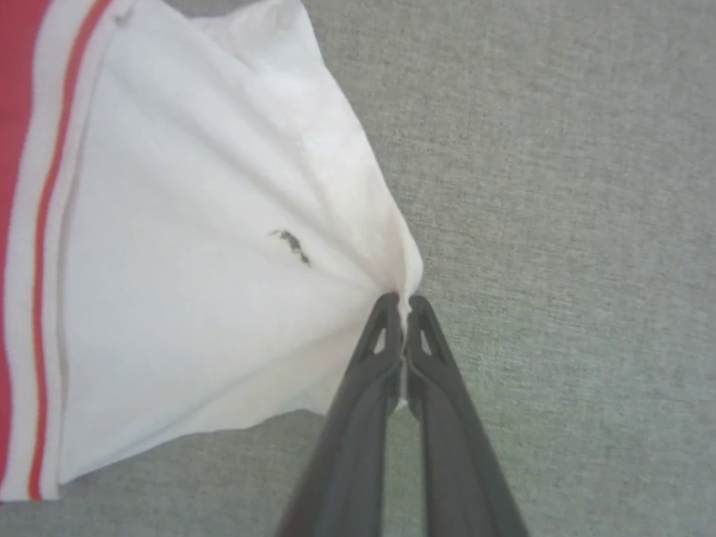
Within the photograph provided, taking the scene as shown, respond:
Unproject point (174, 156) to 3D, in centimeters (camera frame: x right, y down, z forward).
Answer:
(-5.3, -3.3, 11.4)

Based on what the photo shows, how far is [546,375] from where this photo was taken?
0.12m

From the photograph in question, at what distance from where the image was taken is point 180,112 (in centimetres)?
11.2

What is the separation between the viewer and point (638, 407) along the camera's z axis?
11.6 cm

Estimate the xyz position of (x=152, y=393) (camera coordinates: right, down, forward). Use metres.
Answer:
(-0.060, 0.037, 0.116)

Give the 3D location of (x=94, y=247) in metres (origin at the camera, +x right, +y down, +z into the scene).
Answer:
(-0.077, -0.006, 0.116)

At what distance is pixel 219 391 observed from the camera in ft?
0.38

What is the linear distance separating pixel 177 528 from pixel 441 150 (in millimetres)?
142

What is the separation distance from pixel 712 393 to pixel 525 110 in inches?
4.55

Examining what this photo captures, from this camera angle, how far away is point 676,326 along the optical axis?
11.8cm

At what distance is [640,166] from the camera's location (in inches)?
4.72

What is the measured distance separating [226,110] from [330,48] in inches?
1.48

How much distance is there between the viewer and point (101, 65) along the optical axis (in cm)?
11.3

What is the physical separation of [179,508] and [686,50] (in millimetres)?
230

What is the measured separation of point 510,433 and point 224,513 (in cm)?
9.2

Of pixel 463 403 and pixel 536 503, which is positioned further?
pixel 536 503

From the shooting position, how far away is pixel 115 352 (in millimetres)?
115

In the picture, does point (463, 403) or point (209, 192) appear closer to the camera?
point (463, 403)

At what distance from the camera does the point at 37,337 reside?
0.12 m

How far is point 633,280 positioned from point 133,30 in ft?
0.57

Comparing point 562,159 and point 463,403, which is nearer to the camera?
point 463,403
